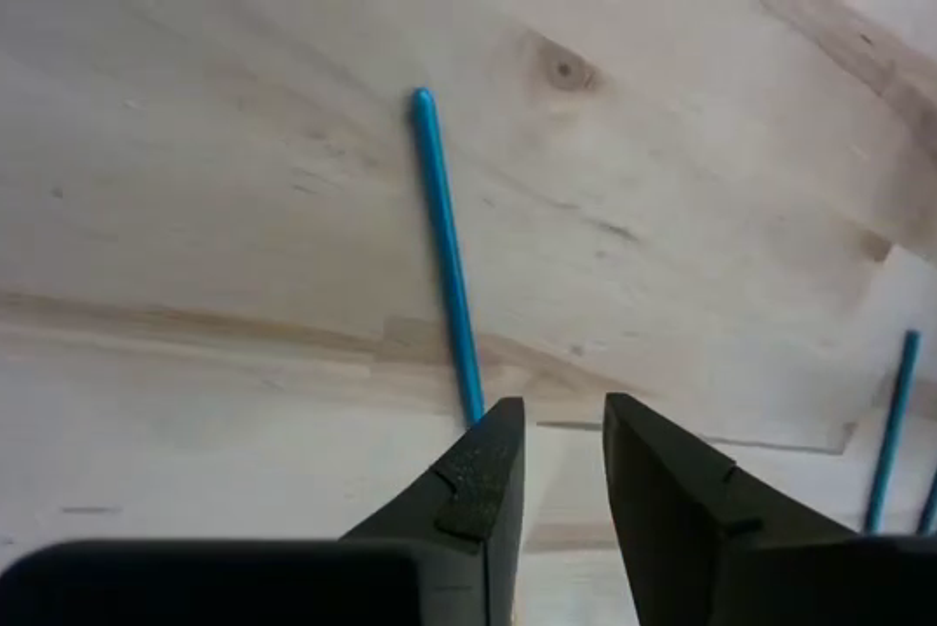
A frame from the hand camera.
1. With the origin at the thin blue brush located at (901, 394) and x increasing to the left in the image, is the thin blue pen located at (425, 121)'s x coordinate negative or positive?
positive
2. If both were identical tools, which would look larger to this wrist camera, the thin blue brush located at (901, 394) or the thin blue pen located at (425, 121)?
the thin blue pen
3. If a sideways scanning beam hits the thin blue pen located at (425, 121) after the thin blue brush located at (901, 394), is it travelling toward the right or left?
left
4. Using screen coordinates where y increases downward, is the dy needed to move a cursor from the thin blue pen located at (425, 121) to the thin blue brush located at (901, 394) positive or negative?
positive
